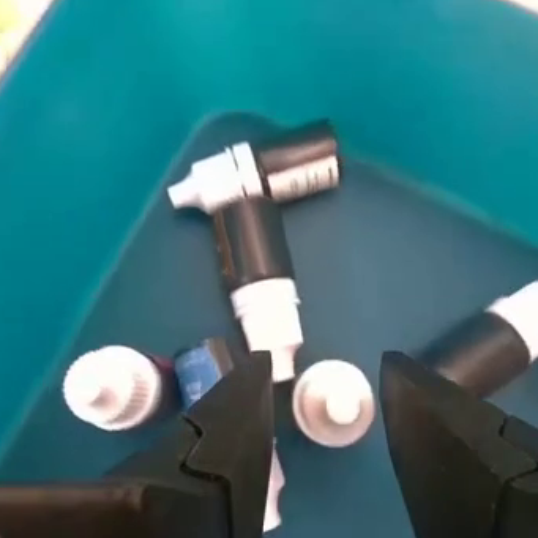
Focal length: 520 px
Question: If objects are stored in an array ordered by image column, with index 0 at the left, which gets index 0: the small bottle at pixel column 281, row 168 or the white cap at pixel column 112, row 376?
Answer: The white cap

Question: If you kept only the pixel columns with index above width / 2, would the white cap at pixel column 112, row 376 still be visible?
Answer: No

